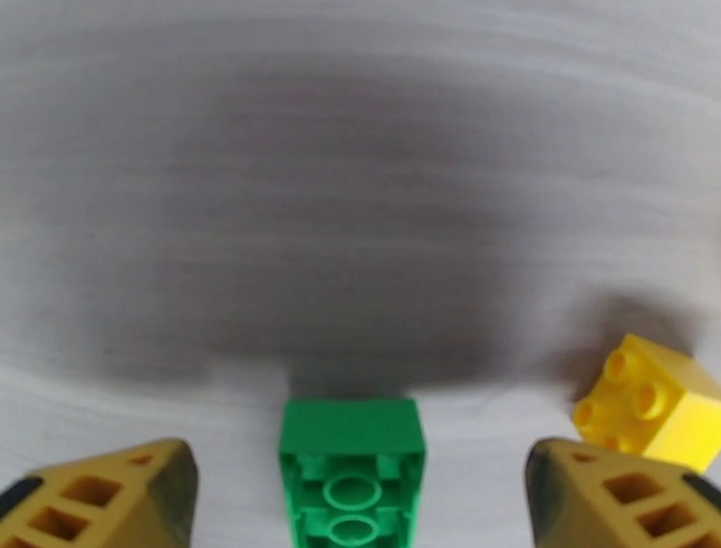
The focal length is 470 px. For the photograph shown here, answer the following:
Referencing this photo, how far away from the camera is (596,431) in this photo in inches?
4.23

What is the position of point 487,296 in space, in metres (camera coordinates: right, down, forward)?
(0.030, 0.005, 0.106)

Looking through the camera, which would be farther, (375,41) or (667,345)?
(667,345)

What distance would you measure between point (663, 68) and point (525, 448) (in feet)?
0.367

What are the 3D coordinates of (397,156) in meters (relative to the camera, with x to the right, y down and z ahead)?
(0.008, -0.024, 0.094)

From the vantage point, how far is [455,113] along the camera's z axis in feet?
0.298

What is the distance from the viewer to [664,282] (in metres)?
0.108

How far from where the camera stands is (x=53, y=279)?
0.101 m

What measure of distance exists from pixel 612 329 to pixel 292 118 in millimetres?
97

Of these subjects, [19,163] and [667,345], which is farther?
[667,345]

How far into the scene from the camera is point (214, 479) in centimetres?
12.6

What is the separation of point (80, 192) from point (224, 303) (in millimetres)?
44

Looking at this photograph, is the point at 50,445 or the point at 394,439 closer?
the point at 394,439

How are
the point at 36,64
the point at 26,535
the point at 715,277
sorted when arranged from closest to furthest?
the point at 26,535, the point at 36,64, the point at 715,277

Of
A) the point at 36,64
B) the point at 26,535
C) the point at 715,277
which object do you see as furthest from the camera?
the point at 715,277

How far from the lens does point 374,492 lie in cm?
9.9

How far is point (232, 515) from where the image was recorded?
132 millimetres

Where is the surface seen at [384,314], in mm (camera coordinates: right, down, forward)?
(6, 9, 107)

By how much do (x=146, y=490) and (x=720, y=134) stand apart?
158mm

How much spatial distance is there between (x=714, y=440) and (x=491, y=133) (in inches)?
4.17

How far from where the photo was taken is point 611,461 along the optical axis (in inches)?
2.94

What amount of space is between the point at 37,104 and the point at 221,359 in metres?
0.079

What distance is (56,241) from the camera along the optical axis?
0.097m
